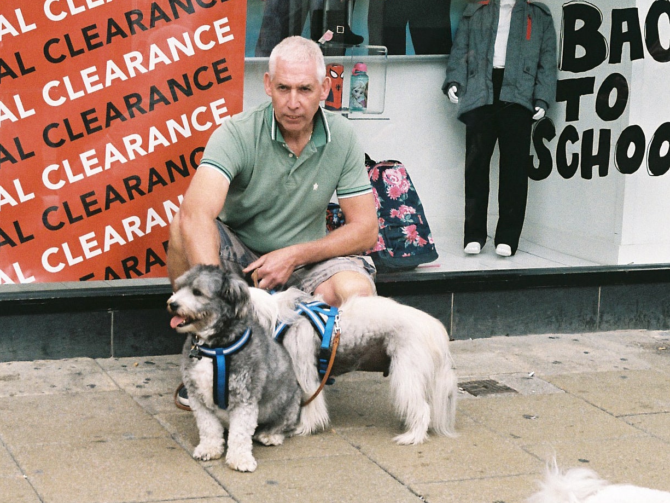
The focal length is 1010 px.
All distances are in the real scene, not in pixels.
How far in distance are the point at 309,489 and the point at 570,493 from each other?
1491 mm

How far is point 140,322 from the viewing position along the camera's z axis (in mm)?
5139

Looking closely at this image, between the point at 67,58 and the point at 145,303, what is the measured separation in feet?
4.22

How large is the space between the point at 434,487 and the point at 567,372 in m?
1.81

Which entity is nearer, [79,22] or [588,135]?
[79,22]

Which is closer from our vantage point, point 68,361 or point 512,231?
point 68,361

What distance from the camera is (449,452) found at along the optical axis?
404 cm

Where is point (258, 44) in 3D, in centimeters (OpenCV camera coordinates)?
(-41, -111, 539)

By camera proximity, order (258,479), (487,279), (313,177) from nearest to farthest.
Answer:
(258,479) → (313,177) → (487,279)

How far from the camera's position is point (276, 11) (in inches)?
215

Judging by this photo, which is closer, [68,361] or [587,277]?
[68,361]

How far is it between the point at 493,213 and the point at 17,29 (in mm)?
3097

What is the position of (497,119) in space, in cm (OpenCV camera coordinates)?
(102, -83, 631)

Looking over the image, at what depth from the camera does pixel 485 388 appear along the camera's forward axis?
4.92 m

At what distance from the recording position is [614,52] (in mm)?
6327

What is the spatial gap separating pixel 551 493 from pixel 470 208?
419 centimetres

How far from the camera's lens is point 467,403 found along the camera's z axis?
467 cm

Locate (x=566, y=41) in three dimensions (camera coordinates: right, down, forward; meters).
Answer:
(1.44, -1.30, 6.28)

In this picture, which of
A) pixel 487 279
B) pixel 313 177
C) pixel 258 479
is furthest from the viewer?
pixel 487 279

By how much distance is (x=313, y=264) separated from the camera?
454 cm

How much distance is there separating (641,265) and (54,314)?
11.7 ft

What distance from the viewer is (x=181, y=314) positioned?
3.50 metres

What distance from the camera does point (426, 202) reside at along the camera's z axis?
618cm
